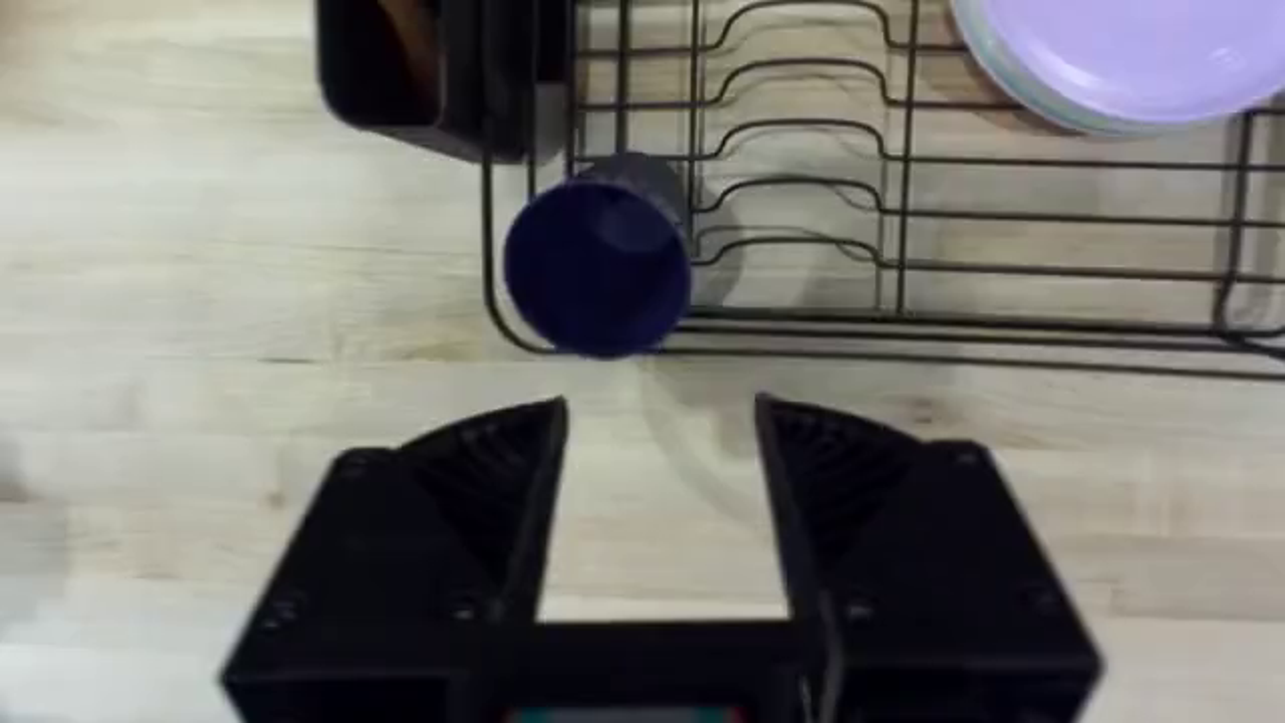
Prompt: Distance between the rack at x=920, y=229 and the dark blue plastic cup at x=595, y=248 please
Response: The distance is about 17.1 centimetres.

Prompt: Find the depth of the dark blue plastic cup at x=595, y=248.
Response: The depth is 37.6 centimetres.

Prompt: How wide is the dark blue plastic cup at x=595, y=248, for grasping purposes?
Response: Looks like 7.8 centimetres.

